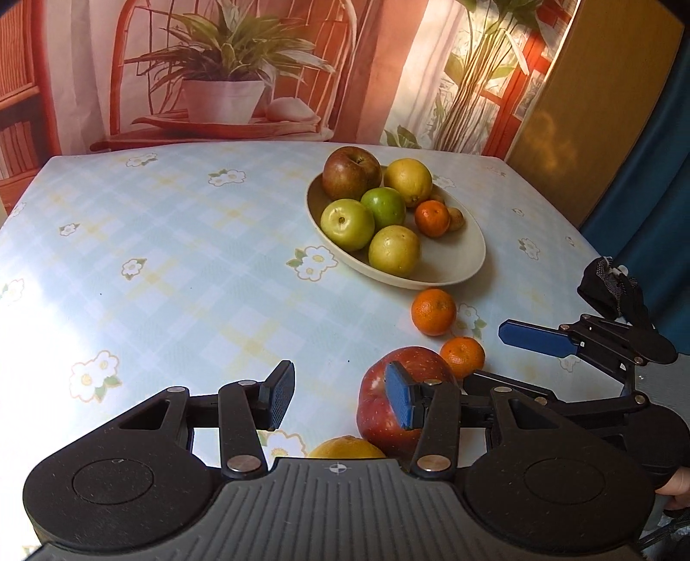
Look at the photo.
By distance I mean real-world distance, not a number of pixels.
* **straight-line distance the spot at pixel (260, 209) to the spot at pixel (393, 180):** 14.7 centimeters.
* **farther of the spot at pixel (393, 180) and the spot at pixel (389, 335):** The spot at pixel (393, 180).
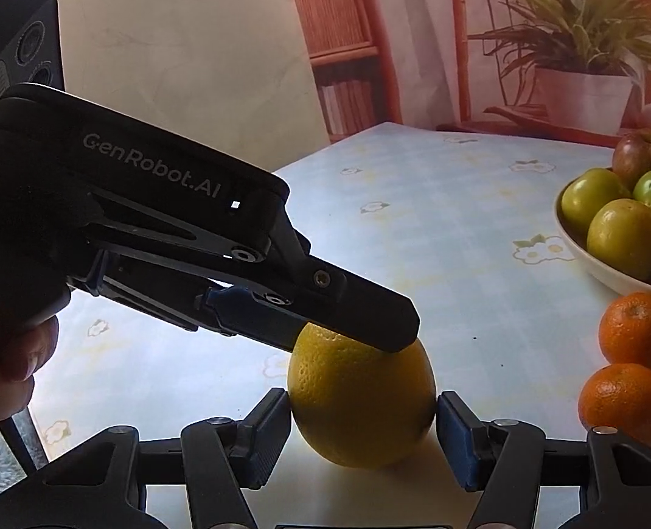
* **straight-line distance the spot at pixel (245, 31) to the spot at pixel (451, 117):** 55.3 centimeters.
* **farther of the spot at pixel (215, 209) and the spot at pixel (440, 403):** The spot at pixel (440, 403).
